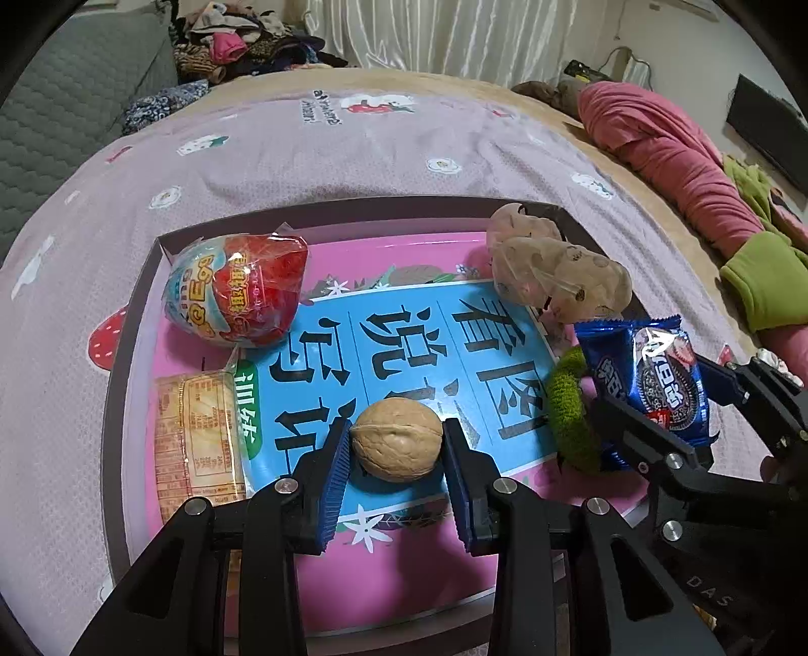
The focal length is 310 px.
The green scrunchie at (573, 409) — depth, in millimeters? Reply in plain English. From the viewpoint of this photo, the green scrunchie at (573, 409) is 130 mm away.
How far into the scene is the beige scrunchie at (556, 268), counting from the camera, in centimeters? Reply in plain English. Relative to the camera, the beige scrunchie at (556, 268) sits at a depth of 14.7 cm.
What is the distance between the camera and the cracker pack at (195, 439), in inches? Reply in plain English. The cracker pack at (195, 439) sits 3.7 in from the camera.
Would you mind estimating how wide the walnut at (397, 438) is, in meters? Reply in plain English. The real width of the walnut at (397, 438) is roughly 0.032 m.
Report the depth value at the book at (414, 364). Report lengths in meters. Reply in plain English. The estimated depth of the book at (414, 364) from the camera is 0.155 m.
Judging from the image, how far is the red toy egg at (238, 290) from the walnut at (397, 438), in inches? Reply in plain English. distance from the red toy egg at (238, 290) to the walnut at (397, 438) is roughly 3.4 in
